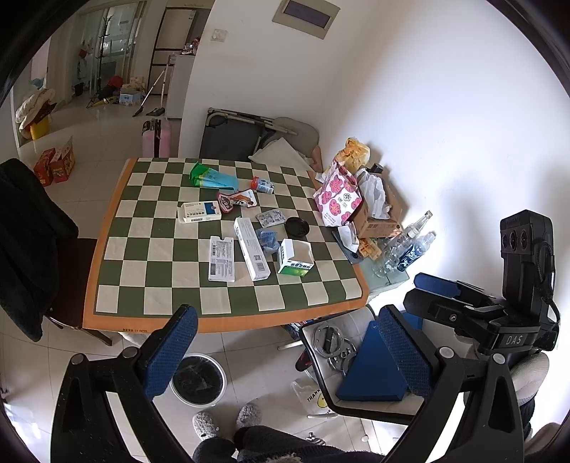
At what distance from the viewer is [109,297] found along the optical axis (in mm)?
396

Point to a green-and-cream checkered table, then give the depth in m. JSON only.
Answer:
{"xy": [160, 299], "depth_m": 0.460}

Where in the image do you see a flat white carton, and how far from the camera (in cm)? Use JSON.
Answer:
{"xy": [221, 259], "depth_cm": 59.8}

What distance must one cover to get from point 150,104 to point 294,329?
3621 millimetres

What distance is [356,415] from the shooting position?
0.565 m

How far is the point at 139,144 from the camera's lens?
5.867 feet

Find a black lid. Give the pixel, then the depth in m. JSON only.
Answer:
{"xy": [297, 227], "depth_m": 0.778}

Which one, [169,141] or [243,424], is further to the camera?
[169,141]

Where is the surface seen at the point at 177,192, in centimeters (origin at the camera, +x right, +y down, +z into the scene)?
(-38.0, -17.5, 68.8)

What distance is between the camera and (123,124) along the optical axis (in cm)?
191.7

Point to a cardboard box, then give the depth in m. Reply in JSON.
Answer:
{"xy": [377, 221], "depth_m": 0.786}

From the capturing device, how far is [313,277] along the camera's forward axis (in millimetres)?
685

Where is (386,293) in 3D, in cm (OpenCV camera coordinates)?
(50.9, 26.0, 99.3)

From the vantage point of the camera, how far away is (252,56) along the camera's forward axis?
101.1 cm

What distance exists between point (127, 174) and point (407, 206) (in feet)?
3.952

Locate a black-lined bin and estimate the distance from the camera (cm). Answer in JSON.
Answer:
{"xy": [198, 379], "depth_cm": 85.7}

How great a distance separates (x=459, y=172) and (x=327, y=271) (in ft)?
2.192

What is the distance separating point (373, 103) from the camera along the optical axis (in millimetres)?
973

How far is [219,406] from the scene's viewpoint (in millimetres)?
858

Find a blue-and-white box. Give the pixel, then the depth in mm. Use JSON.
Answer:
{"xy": [199, 211], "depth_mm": 658}

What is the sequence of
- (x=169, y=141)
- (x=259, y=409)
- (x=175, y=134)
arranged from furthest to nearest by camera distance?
1. (x=175, y=134)
2. (x=169, y=141)
3. (x=259, y=409)

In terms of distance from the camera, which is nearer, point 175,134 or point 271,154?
point 271,154

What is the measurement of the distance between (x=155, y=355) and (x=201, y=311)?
0.466 metres
